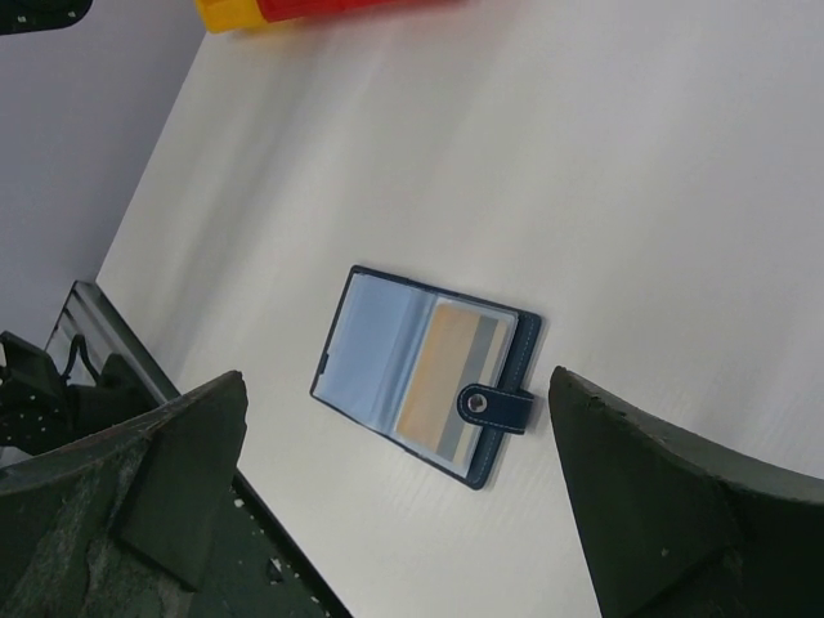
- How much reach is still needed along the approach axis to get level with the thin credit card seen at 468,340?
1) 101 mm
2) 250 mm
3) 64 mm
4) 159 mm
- 1
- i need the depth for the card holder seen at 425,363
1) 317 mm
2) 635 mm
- 1
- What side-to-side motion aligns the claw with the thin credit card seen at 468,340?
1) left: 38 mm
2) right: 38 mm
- 2
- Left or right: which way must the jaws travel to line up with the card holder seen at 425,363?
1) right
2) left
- 1
